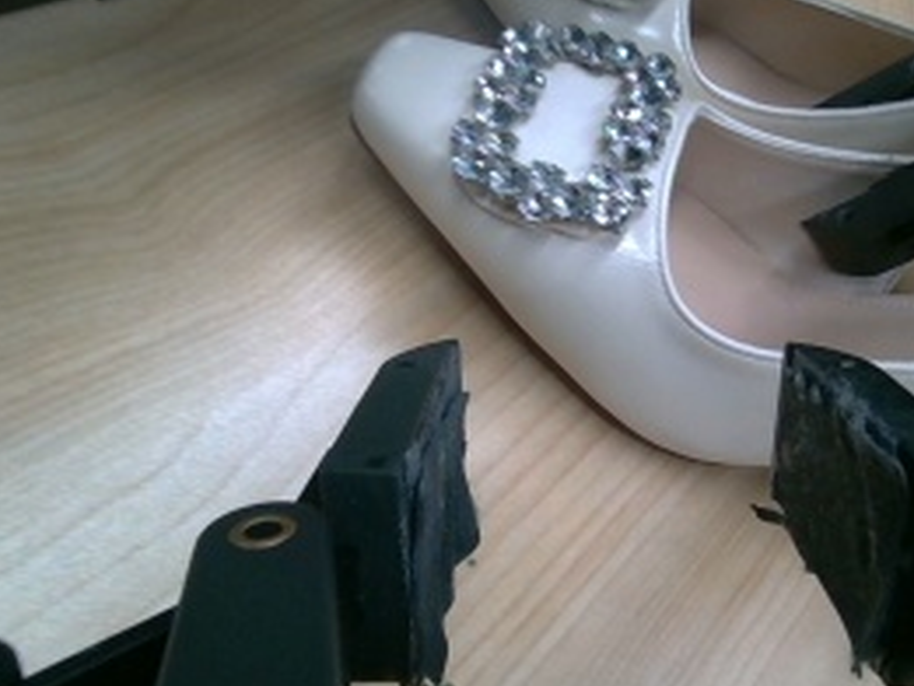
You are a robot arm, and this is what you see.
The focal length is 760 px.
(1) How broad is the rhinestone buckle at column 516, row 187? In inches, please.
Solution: ~1.6 inches
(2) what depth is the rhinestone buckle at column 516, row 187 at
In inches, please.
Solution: ~5.9 inches
